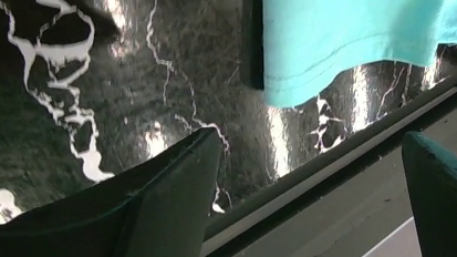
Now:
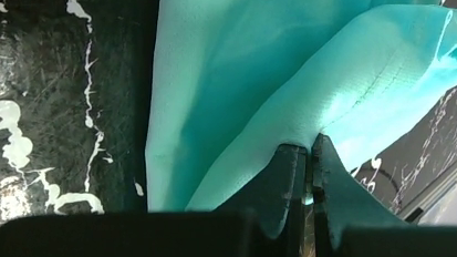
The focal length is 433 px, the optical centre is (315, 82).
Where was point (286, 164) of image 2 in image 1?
on the gripper
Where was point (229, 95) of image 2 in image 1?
out of view
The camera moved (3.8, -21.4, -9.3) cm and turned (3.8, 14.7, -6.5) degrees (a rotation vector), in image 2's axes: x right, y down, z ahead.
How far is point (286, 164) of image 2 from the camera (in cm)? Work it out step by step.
Same point in image 1: it moves with the camera, so can't triangulate
Depth by eye ≈ 10.6 cm
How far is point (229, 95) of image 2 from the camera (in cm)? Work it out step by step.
Same point in image 1: out of view, so can't triangulate
Depth by eye ≈ 18.2 cm
